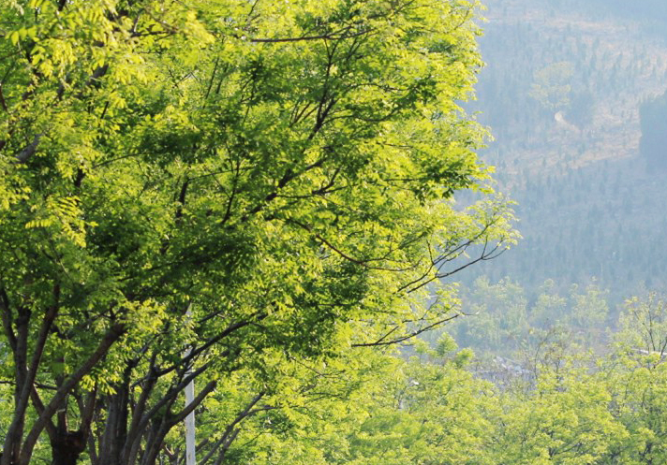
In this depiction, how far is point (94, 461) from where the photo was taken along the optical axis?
74.8 ft

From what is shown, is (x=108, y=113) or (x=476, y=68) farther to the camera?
(x=476, y=68)

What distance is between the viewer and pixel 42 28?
41.8 ft

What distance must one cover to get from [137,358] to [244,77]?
3556mm

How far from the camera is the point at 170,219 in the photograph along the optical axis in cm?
1606

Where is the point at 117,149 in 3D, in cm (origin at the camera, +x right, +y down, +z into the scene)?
(-193, -74, 1634)

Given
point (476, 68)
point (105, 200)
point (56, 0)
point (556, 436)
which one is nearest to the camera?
point (56, 0)

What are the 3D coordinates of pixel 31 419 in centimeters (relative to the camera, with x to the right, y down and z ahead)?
(-523, 324, 3157)

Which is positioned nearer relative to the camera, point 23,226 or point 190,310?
point 23,226

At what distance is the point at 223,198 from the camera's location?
16.8 metres

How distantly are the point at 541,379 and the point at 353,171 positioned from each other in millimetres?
61003

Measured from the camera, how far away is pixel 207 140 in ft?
54.8

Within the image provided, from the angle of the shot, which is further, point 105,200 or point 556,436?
point 556,436

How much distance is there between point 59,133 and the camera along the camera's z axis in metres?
13.8

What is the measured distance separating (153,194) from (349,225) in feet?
12.3

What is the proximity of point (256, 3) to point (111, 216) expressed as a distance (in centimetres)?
259

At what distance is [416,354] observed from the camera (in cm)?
7022

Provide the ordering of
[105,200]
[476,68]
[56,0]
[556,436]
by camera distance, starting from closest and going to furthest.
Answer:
[56,0], [105,200], [476,68], [556,436]

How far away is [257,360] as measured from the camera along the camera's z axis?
2347 cm

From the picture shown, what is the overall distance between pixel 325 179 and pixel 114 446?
561cm

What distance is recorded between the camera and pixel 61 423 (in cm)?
1865

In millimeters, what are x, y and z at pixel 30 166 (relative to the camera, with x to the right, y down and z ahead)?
(-2453, -538, 14809)

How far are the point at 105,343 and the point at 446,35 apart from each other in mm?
5553
